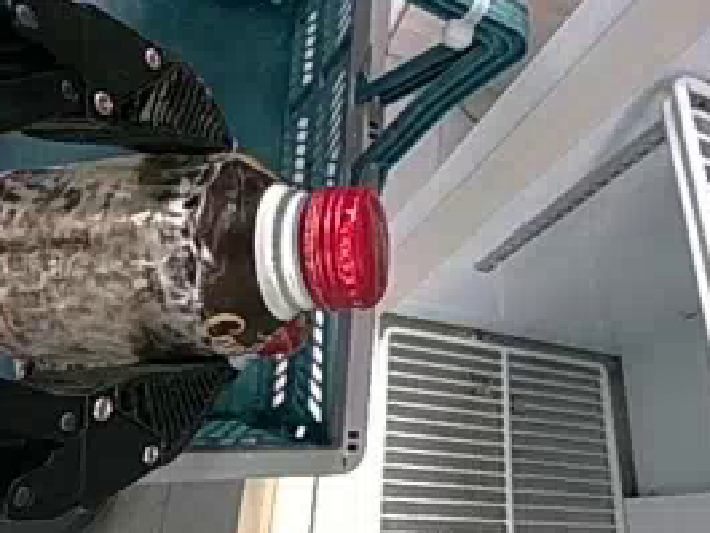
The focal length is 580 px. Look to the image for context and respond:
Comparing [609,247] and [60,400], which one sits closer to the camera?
[60,400]

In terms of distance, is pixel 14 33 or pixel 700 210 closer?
pixel 14 33

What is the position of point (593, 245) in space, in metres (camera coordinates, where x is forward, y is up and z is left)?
(0.512, 0.020, -0.218)

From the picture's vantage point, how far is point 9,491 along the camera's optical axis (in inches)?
4.55

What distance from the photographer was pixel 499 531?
65.7cm

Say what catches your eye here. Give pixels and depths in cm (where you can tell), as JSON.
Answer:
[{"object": "bottle", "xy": [92, 261], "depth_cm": 17.6}, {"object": "teal basket", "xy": [336, 54]}]

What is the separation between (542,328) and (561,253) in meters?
0.206

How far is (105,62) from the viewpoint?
0.139 metres

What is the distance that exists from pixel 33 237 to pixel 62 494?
0.086 m

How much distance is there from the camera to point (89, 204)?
0.182 metres

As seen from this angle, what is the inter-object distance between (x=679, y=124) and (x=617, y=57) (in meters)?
0.053

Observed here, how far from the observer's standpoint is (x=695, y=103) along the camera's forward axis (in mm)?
320

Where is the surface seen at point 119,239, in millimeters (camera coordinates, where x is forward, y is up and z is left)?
(175, 8, 67)

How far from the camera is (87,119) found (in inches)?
5.30

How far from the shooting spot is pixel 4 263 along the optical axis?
0.184m

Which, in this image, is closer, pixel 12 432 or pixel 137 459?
pixel 12 432

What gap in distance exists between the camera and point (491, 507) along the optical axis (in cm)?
66.3

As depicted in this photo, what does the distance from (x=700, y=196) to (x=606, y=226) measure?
0.208 metres
